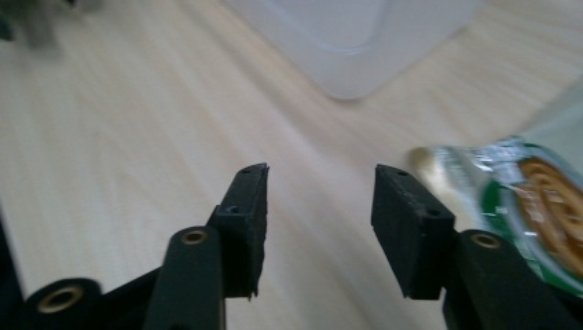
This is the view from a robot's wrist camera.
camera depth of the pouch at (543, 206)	136 millimeters
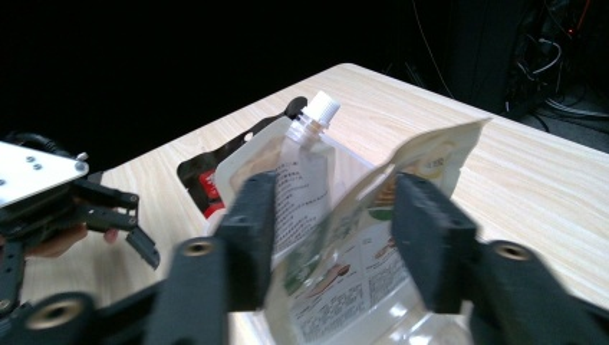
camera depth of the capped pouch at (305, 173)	227 millimeters
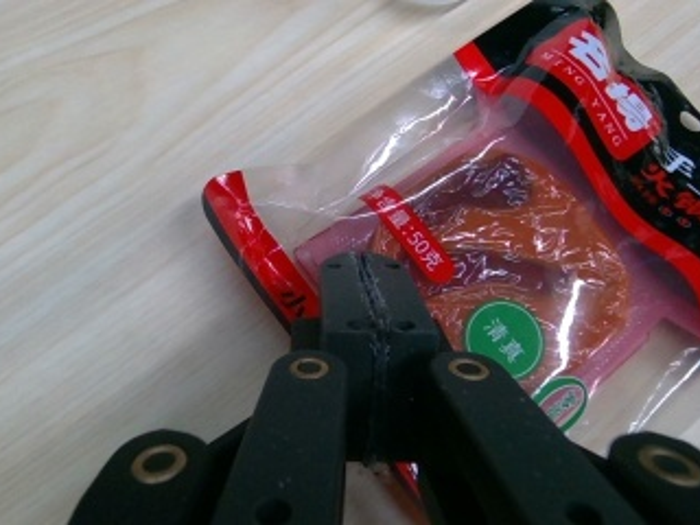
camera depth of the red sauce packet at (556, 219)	120 millimeters
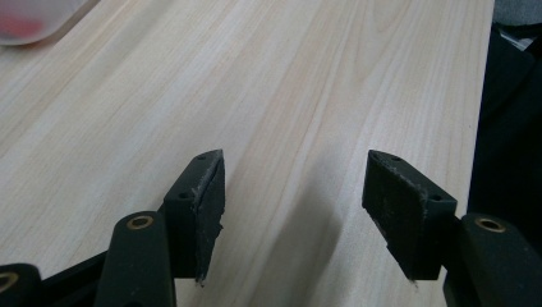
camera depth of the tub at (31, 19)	112 millimeters
